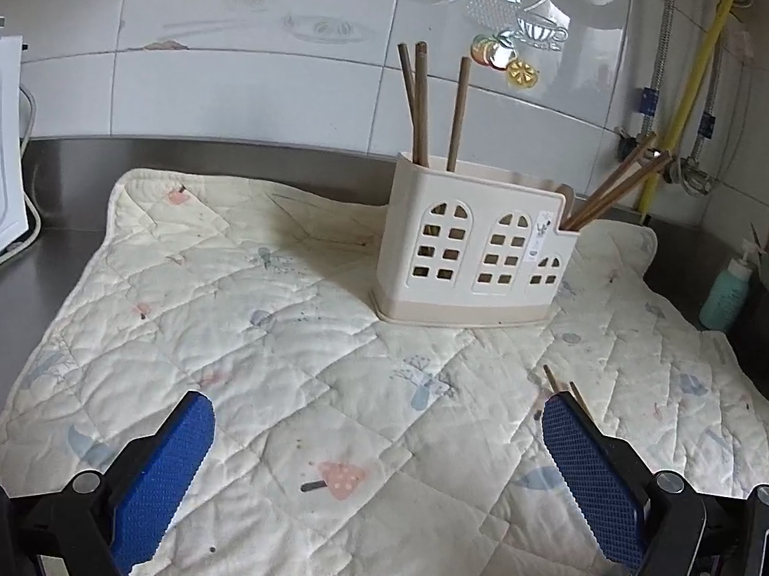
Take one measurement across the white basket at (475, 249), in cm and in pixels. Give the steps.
Physical size ≈ 15.6 cm
Edges: (464, 326), (493, 168)
Size in the image = √((493 − 464)² + (326 − 168)²) = 161 px
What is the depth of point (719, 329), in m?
0.488
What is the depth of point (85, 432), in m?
0.189
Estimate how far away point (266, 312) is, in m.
0.343
